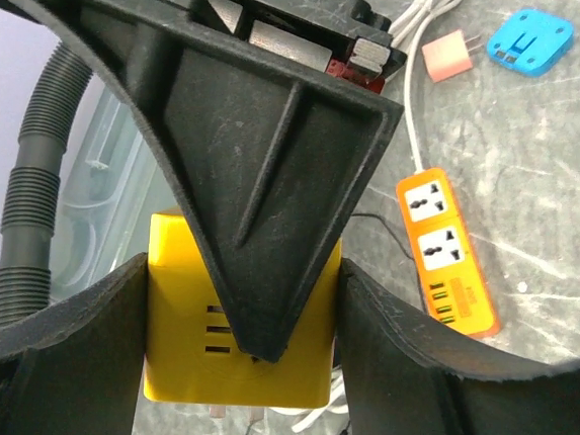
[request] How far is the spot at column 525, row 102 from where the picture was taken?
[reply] 43.8 cm
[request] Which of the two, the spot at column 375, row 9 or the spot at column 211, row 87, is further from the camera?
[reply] the spot at column 375, row 9
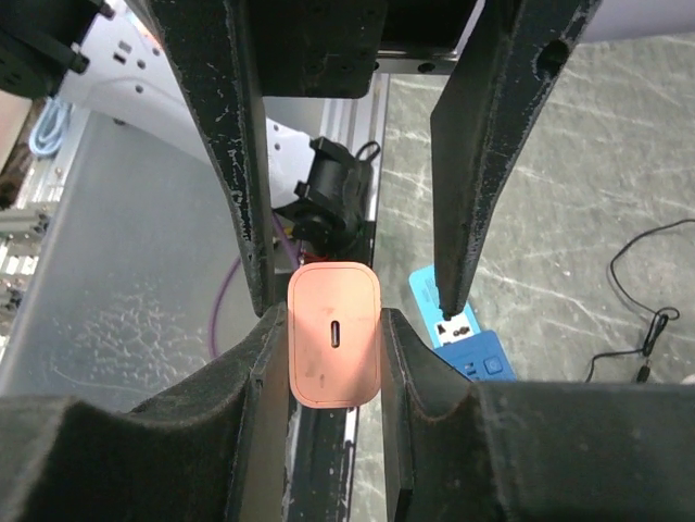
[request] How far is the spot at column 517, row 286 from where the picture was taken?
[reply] 49.8 cm
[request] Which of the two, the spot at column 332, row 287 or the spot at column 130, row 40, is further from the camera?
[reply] the spot at column 130, row 40
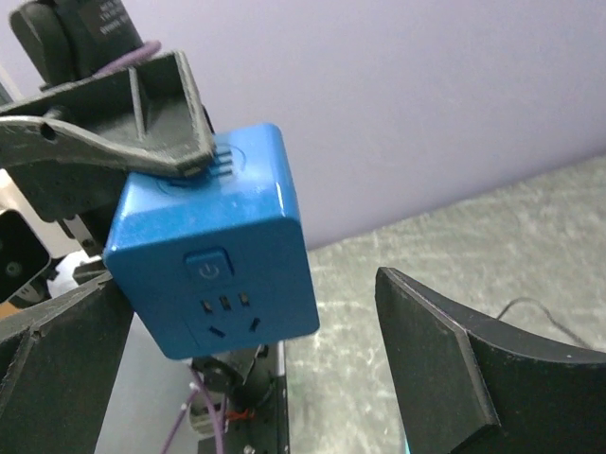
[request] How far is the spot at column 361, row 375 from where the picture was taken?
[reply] 54.3 cm
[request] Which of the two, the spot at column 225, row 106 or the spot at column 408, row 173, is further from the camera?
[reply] the spot at column 408, row 173
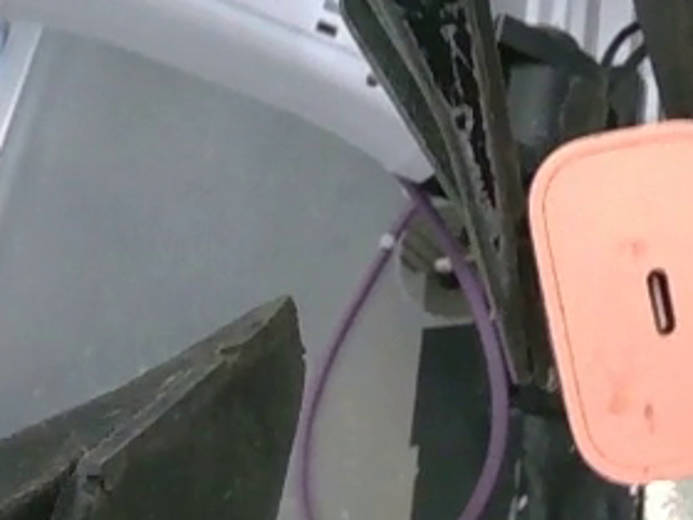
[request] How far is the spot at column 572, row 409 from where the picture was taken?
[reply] 12.8 cm
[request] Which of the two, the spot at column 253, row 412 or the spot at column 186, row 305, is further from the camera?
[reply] the spot at column 186, row 305
